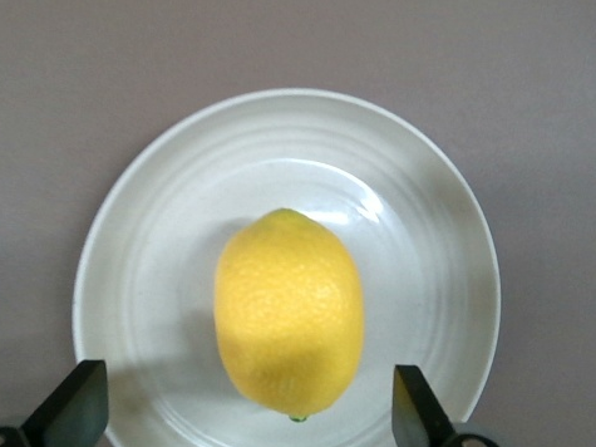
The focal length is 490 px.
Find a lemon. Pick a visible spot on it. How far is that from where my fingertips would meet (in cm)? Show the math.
Where the fingertips would meet: pixel (250, 387), depth ≈ 16.4 cm
Lemon: pixel (290, 301), depth ≈ 17.8 cm
Forward = object depth - fingertip depth = 17.8 - 16.4 = 1.4 cm
Right of the fingertips ≈ 1.4 cm
Down from the fingertips ≈ -2.6 cm
Straight-line distance = √(forward² + right² + down²) = √(1.4² + 1.4² + (-2.6)²) = 3.3 cm
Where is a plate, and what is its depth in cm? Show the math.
Pixel: (329, 155)
Opposite edges: (75, 294), (498, 294)
Size in pixels = 498 - 75 = 423 px
Real size ≈ 19.3 cm
Distance = focal length × real size / size in pixels = 490 × 19.3 / 423 = 22.4 cm
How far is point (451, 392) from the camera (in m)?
0.24
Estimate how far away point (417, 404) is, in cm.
12.5
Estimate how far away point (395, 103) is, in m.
0.26
